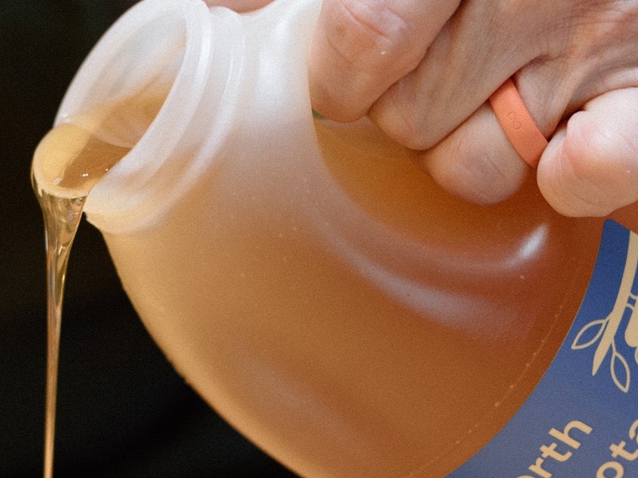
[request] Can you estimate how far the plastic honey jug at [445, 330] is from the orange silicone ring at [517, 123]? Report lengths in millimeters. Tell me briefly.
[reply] About 50 millimetres.
